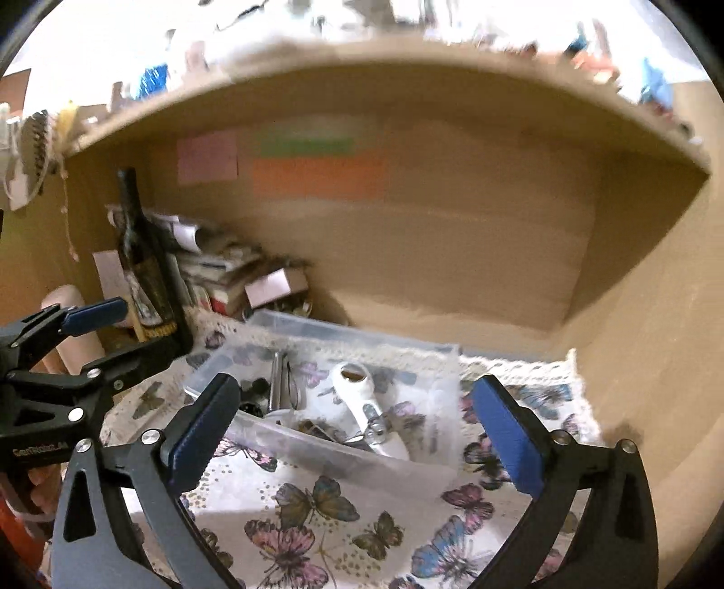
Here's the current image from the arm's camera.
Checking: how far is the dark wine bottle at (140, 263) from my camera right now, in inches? approximately 11.2 in
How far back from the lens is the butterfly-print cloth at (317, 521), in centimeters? approximately 18.9 cm
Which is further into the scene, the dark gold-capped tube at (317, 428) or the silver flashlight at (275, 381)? the silver flashlight
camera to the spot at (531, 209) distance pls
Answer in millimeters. approximately 311 mm
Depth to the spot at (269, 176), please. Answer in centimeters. approximately 38.3 cm
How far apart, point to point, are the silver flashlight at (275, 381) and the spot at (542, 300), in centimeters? approximately 40.4 cm
